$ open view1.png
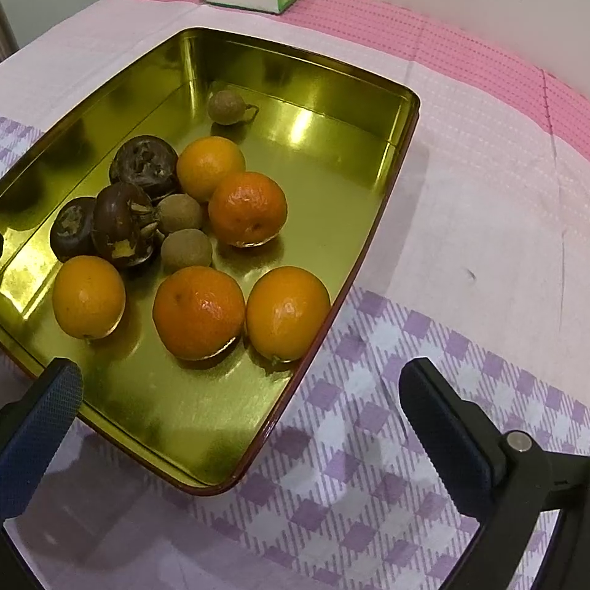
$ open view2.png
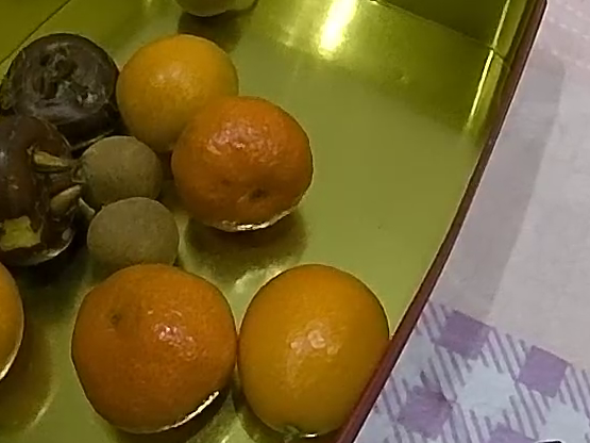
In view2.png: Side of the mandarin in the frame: left.
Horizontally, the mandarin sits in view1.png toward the left.
